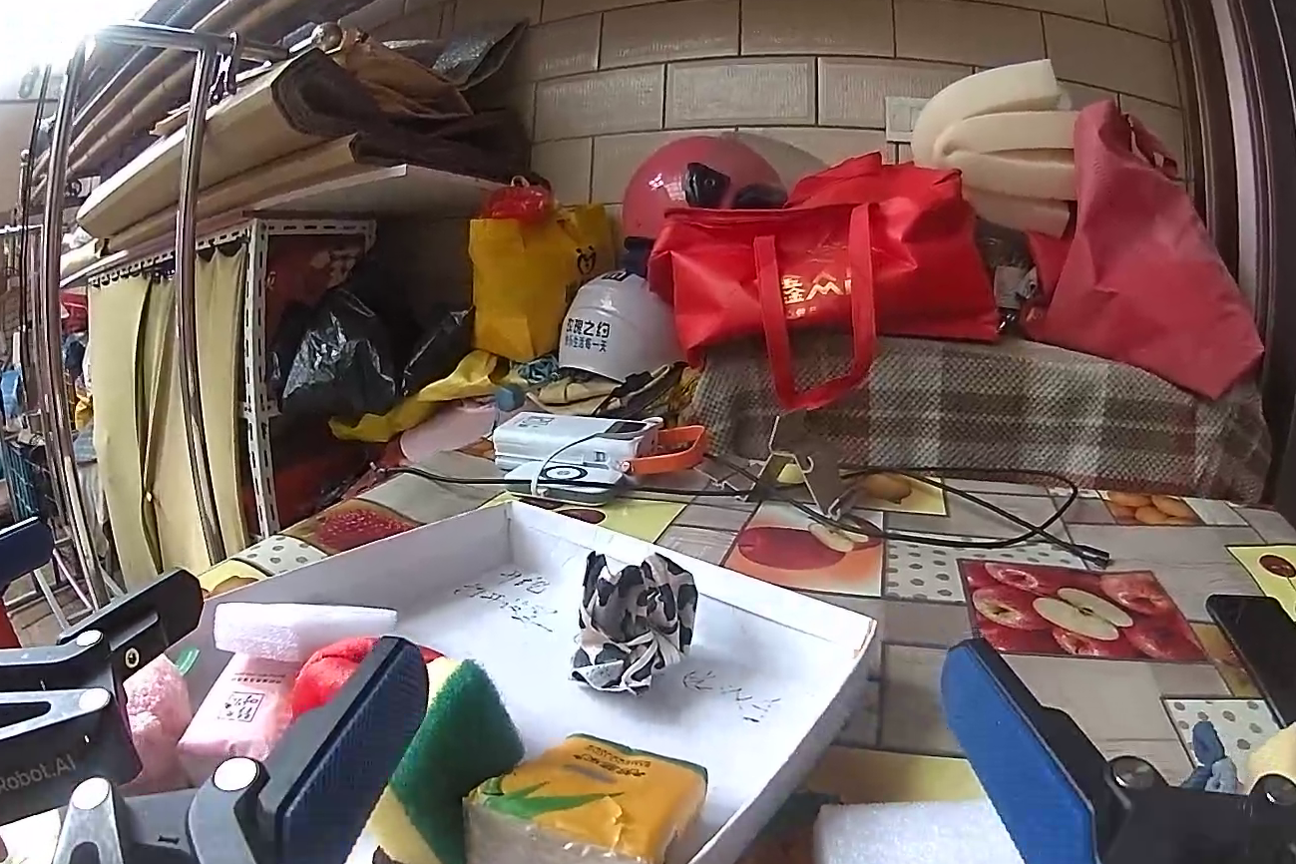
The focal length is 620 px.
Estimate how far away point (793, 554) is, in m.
0.413
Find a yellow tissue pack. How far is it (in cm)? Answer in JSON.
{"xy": [578, 829], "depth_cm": 13.0}
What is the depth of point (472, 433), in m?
0.861
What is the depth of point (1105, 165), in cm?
50.0
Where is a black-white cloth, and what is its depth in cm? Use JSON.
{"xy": [639, 618], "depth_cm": 26.4}
